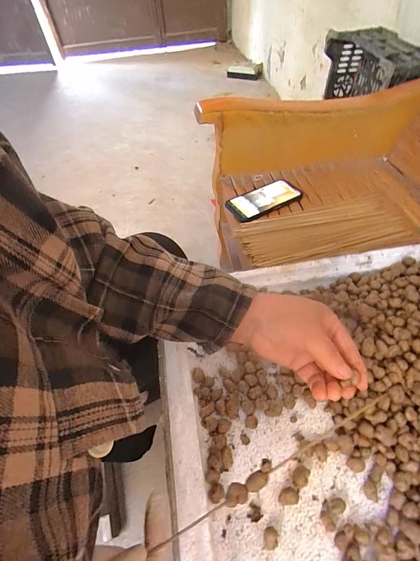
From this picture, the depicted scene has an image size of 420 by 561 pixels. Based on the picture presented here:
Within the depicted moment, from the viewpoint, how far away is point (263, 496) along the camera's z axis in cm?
30.0

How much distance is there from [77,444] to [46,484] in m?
0.02

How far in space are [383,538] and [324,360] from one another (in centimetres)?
17.2

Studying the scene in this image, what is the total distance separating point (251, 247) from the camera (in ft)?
1.85

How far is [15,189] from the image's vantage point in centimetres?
14.4

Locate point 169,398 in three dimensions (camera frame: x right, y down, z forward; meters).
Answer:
(-0.046, 0.133, 0.330)

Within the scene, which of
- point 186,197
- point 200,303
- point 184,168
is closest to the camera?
point 200,303

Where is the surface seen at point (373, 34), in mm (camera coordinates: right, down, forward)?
(484, -725, 861)

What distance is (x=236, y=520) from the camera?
0.29 m

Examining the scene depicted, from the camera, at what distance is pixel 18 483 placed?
0.12 metres

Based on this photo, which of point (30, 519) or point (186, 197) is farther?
point (186, 197)

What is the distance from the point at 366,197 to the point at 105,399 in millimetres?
669

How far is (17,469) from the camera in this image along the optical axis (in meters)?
0.12

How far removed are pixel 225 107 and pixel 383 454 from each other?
2.162ft

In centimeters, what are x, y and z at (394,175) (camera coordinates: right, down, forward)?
(44.4, -25.2, 70.3)

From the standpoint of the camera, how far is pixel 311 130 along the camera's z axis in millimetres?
679

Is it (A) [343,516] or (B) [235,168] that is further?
(B) [235,168]

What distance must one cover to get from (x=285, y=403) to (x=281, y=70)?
2.17 metres

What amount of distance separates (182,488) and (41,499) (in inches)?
7.49

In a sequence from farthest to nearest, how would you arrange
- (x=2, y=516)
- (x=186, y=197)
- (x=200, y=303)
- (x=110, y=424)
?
(x=186, y=197) > (x=200, y=303) > (x=110, y=424) > (x=2, y=516)

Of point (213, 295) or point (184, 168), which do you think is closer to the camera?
point (213, 295)

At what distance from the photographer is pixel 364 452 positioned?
0.31m

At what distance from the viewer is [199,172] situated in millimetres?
1415
